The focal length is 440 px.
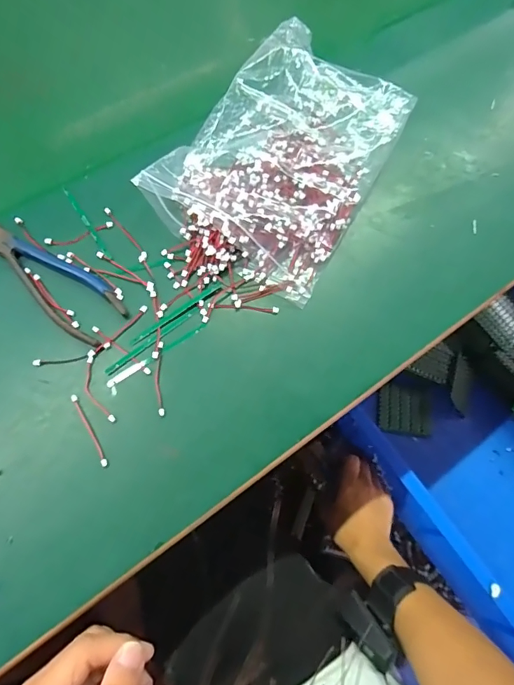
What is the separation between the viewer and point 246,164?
0.386m

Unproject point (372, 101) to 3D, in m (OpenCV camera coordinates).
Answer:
(0.111, -0.232, 0.425)

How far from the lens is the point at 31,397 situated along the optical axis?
12.92 inches

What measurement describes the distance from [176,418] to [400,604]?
31.2 centimetres

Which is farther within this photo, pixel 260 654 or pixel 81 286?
pixel 260 654

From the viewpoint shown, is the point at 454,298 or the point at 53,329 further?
the point at 454,298

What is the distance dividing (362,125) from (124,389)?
0.324 metres

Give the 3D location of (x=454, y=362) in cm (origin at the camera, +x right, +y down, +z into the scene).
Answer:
(31.8, 3.2, 71.4)

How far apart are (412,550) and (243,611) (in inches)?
17.68

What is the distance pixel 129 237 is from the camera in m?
0.376

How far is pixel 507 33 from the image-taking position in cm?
51.0

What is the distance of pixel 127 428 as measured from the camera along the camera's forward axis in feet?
1.069

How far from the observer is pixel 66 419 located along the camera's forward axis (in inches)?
12.76

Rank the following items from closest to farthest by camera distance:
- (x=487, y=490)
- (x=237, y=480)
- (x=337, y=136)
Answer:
(x=237, y=480) < (x=337, y=136) < (x=487, y=490)

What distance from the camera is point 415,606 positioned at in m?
0.433

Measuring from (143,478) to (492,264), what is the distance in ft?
1.128

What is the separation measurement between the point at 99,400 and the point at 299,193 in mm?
237

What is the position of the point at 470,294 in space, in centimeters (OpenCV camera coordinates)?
(18.4, -4.1, 38.2)

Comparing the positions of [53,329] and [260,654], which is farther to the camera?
[260,654]

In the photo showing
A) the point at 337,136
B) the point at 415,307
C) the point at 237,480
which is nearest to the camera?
the point at 237,480

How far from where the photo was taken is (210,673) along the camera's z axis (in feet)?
1.343

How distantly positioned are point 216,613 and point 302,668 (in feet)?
0.308

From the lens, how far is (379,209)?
41.0cm
